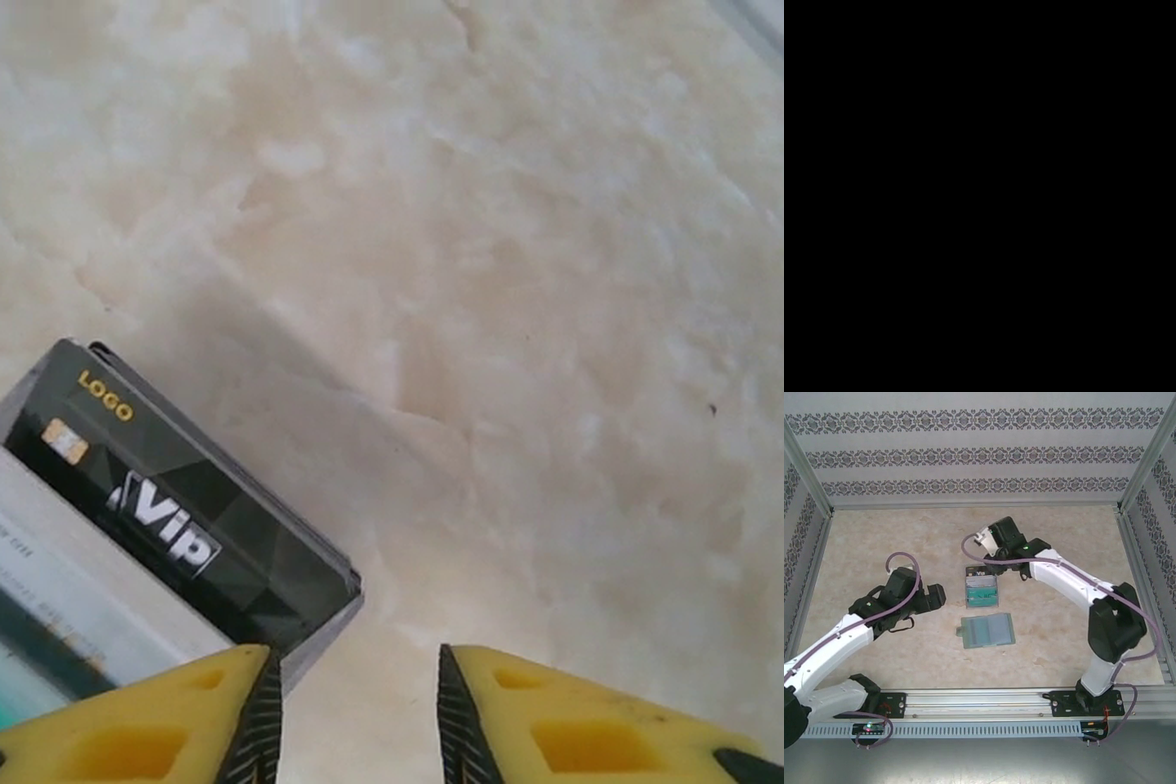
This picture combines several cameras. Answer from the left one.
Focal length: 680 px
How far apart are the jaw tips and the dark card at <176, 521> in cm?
About 8.9 cm
